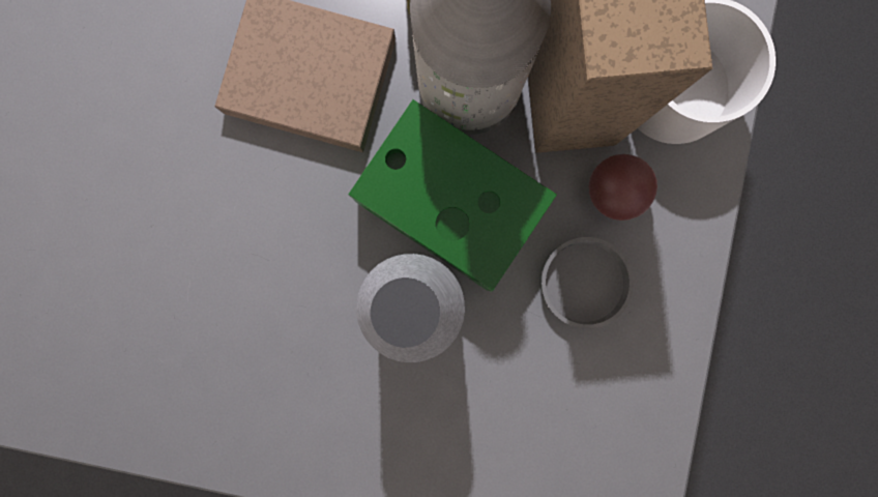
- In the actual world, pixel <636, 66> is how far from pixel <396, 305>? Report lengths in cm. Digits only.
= 15
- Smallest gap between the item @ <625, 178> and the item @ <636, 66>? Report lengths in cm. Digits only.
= 1
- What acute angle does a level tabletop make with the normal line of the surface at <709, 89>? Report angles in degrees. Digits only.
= 90
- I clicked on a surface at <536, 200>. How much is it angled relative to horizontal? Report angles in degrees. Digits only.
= 0
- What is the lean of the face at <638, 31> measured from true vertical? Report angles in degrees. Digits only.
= 90
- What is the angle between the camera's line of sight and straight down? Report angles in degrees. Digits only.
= 3
